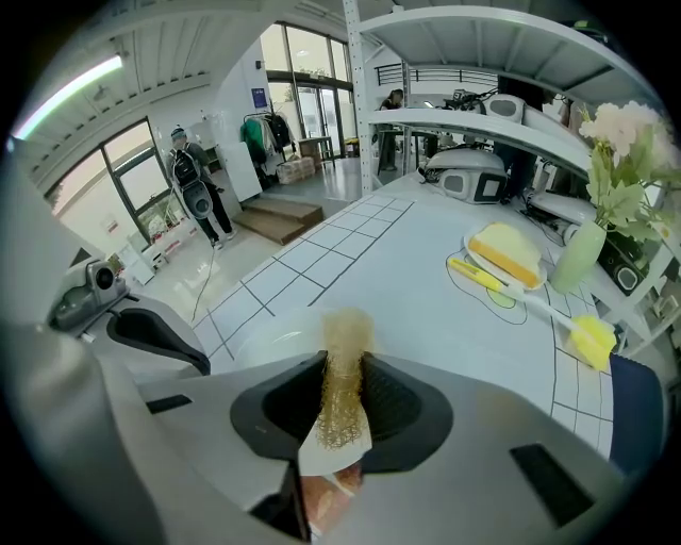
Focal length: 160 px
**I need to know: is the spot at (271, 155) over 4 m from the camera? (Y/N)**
N

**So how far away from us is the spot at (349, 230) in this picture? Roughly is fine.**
about 0.3 m

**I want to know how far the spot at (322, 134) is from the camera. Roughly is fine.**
about 3.6 m

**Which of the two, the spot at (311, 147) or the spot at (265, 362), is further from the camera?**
the spot at (311, 147)

